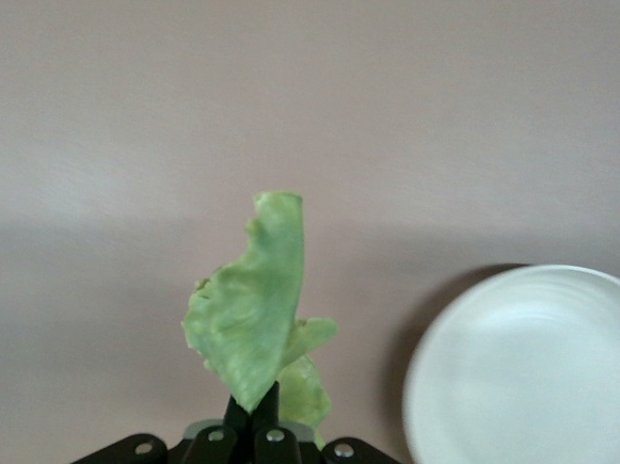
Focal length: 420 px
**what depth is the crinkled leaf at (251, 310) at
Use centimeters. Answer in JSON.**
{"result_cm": 13}

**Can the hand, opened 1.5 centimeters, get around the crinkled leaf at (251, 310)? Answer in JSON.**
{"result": false}

